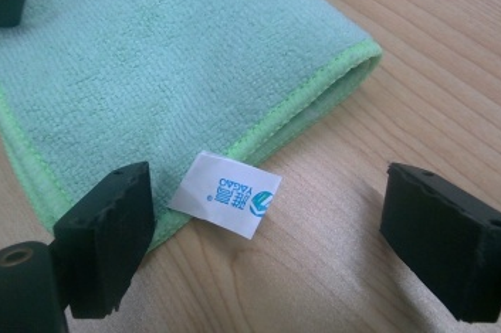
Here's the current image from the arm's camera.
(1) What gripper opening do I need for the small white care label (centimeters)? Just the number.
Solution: 1.8
